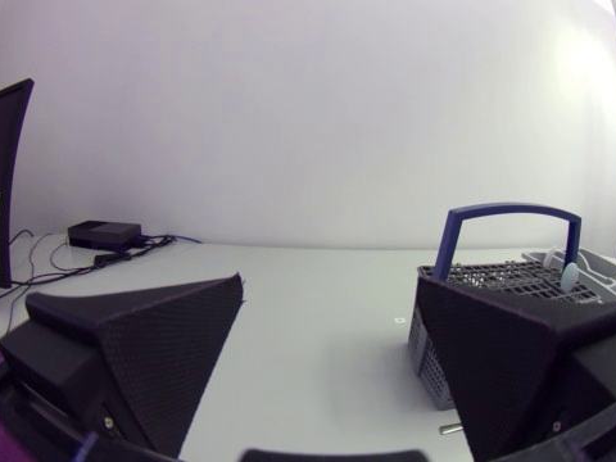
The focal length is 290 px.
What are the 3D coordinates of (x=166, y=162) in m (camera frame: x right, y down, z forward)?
(-0.421, -0.193, 0.768)

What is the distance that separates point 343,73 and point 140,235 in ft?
2.442

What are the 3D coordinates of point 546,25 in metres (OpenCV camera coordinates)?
(0.851, -0.737, 0.577)

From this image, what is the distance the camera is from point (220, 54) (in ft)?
2.238

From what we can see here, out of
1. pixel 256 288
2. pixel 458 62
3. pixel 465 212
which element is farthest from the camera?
pixel 458 62

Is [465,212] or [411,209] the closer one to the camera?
[465,212]

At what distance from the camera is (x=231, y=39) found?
0.669m

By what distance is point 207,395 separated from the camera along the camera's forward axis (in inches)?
10.91

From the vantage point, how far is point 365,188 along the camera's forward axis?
769 mm

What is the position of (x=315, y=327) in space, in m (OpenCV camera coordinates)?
(0.009, 0.149, 0.430)

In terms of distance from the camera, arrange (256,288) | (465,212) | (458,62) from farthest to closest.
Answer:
(458,62) → (256,288) → (465,212)

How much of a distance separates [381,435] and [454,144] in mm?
754

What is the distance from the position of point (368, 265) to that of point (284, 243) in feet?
0.831

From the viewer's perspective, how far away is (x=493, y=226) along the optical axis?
0.788 m

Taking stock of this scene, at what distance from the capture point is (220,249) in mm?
772

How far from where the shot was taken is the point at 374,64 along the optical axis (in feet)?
2.220

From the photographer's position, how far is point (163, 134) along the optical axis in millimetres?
746

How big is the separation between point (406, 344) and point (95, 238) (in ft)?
2.687

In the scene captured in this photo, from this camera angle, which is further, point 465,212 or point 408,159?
point 408,159

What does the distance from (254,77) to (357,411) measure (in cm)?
76.9

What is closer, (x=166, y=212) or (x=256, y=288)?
(x=256, y=288)

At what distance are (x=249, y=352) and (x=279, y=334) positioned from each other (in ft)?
0.195

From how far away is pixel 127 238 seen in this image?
714 mm
